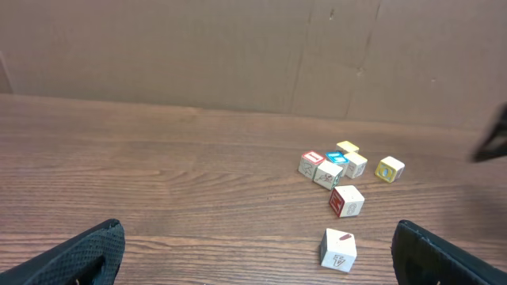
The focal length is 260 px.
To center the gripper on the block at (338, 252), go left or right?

right

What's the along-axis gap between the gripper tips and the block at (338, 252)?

about 11.6 centimetres

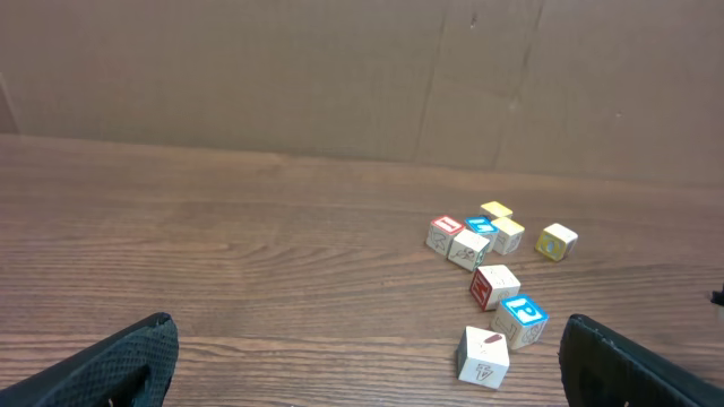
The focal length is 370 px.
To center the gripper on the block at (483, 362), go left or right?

right

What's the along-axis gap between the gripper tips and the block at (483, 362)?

about 11.6 centimetres

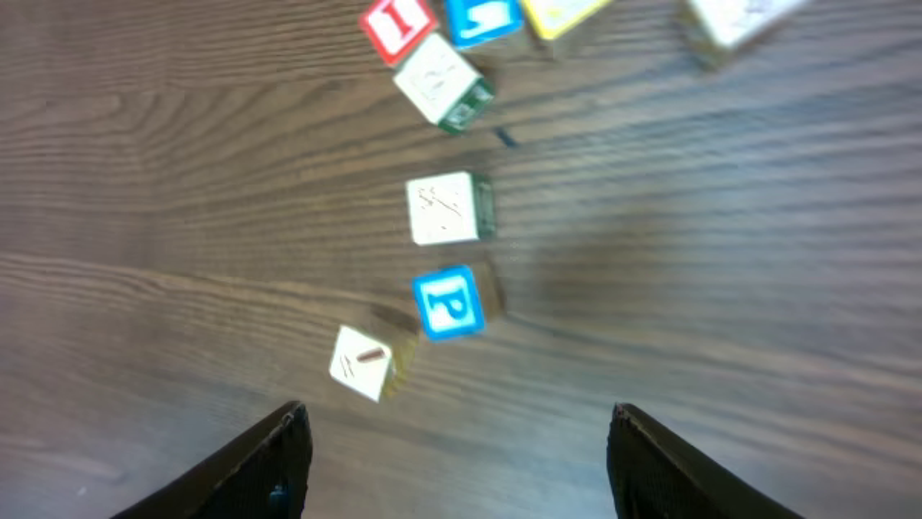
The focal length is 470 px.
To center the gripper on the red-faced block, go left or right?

left

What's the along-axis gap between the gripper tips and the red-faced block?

about 16.5 centimetres

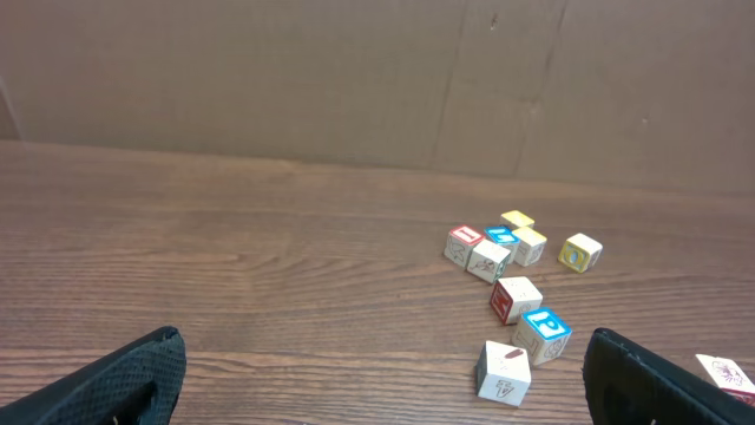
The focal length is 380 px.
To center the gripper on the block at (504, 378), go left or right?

right

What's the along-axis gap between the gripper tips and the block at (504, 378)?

about 11.6 centimetres

